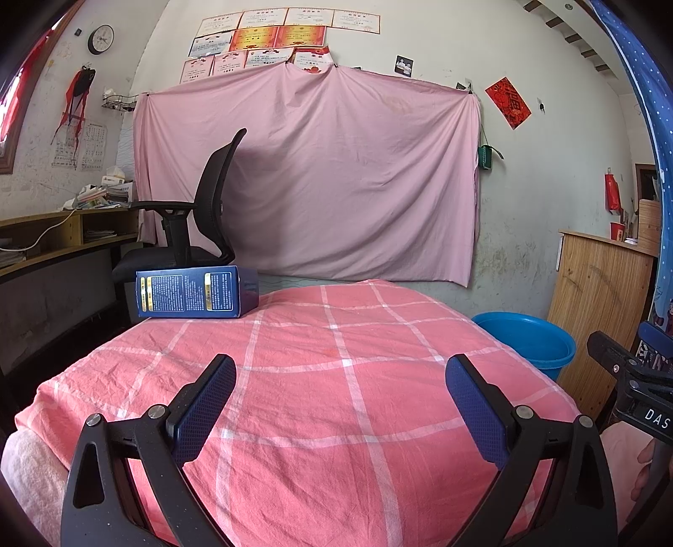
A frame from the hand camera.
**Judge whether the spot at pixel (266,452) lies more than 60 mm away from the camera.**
Yes

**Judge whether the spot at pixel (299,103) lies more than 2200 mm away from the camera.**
No

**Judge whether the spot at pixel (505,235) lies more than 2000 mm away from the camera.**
No

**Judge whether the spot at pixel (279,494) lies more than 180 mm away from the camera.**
No

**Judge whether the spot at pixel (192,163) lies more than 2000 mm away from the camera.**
No

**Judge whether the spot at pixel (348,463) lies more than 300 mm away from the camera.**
No

